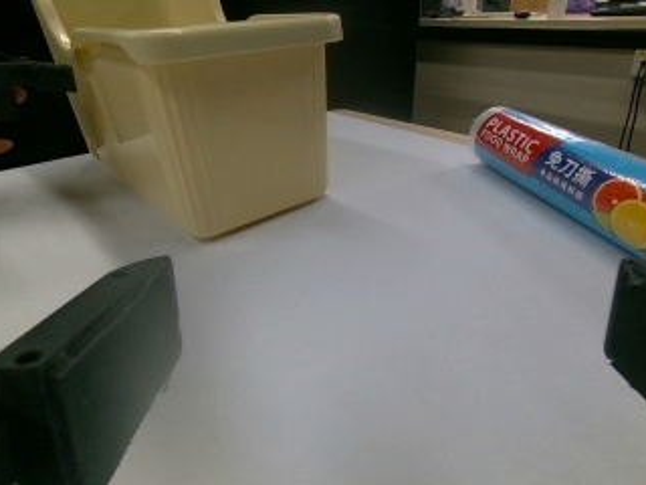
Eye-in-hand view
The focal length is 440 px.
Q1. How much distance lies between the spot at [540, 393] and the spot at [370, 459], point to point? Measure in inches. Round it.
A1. About 3 in.

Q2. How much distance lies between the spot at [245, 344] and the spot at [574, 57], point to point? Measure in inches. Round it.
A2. About 63 in.

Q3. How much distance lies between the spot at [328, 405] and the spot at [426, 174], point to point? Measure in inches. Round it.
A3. About 12 in.

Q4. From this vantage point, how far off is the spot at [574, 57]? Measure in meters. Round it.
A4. About 1.39 m.

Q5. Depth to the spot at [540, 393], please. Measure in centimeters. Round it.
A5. About 20 cm.

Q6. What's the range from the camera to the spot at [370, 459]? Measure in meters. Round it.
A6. About 0.18 m.

